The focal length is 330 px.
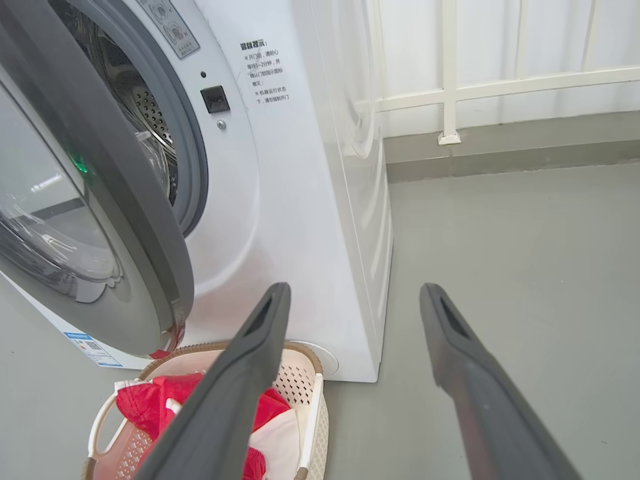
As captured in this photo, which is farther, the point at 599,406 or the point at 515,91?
the point at 515,91

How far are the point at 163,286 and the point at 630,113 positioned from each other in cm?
148.2

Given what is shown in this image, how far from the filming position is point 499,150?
40.05 inches

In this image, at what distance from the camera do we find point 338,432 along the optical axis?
1.660 ft

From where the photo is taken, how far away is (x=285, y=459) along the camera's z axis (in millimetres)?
471

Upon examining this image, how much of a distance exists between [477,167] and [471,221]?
0.28m

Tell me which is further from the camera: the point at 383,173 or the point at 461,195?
the point at 461,195

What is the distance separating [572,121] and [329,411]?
1244 millimetres

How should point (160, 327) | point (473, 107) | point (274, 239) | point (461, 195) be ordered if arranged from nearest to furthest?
point (160, 327) < point (274, 239) < point (461, 195) < point (473, 107)

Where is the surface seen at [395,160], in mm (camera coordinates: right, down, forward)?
(262, -277, 1102)

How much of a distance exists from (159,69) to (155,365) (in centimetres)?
42.8

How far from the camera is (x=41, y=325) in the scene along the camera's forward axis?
0.97 meters

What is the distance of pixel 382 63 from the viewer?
41.67 inches

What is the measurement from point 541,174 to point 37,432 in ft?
4.70

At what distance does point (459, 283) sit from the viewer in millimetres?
692

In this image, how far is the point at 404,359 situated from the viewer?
0.58m

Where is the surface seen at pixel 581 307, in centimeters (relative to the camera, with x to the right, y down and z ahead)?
(49.1, 12.6, 56.5)

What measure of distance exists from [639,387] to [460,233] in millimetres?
478

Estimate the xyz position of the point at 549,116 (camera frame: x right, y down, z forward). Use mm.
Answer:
(851, -460, 1120)

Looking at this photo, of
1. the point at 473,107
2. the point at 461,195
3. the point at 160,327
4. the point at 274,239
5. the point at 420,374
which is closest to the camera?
the point at 160,327

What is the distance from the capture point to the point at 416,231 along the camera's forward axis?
883 mm

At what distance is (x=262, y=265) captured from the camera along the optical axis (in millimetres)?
423

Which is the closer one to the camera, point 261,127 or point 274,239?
point 261,127
